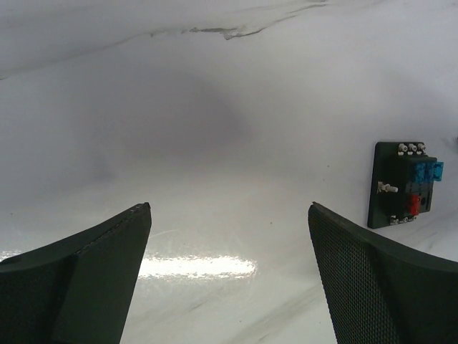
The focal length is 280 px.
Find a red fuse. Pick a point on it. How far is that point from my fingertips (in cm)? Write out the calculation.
Where the fingertips would meet: pixel (217, 206), depth ≈ 15.0 cm
Red fuse: pixel (413, 201), depth ≈ 26.1 cm
Ahead = object depth - fingertip depth = 26.1 - 15.0 = 11.1 cm
Right of the fingertips ≈ 18.0 cm
Down from the fingertips ≈ 0.8 cm
Distance = √(ahead² + right² + down²) = √(11.1² + 18.0² + 0.8²) = 21.2 cm
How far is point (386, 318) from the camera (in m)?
0.074
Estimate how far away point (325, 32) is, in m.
0.220
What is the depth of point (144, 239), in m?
0.143
